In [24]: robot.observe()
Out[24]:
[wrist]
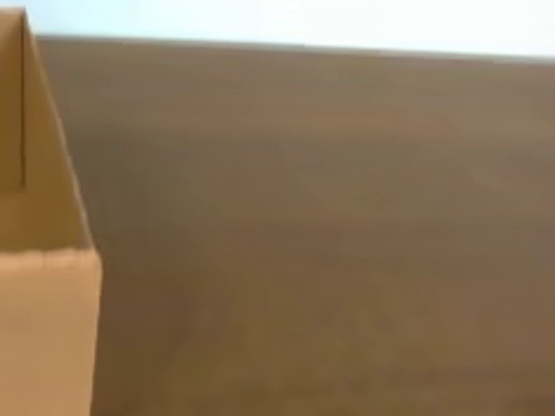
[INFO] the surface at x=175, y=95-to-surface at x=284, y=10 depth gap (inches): 4.0
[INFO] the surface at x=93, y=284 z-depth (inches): 8.8
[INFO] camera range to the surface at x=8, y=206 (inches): 15.6
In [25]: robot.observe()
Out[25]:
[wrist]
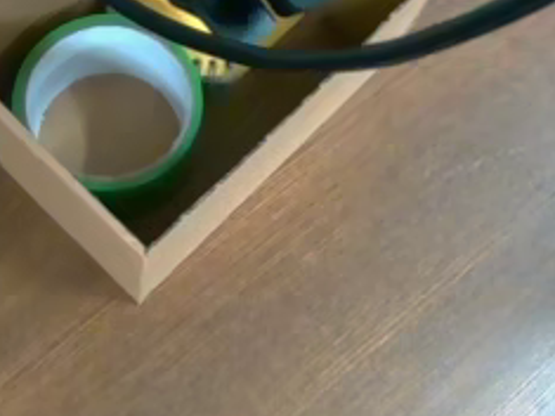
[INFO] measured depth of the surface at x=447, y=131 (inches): 17.4
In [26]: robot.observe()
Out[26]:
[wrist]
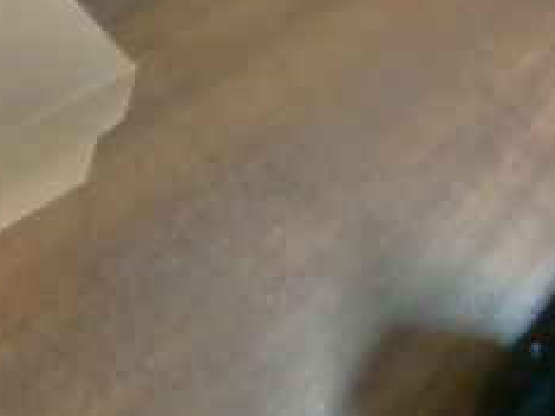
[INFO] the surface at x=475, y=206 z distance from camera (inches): 21.0
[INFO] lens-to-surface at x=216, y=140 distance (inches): 18.8
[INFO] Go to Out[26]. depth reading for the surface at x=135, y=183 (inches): 17.3
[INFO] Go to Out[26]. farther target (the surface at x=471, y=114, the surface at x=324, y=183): surface at x=471, y=114
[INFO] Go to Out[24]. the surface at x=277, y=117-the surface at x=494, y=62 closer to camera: surface at x=277, y=117
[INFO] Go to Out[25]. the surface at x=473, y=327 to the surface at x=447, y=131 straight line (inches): 4.2
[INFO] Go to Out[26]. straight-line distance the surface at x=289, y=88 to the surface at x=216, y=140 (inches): 2.9
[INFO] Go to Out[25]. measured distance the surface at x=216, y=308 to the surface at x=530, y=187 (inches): 7.2
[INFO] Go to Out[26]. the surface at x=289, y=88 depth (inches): 20.6
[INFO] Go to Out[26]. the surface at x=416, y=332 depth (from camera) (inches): 18.3
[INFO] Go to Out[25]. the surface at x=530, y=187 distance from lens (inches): 17.4
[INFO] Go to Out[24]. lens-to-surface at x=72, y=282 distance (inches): 8.6
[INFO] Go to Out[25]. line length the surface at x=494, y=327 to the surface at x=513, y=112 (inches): 4.8
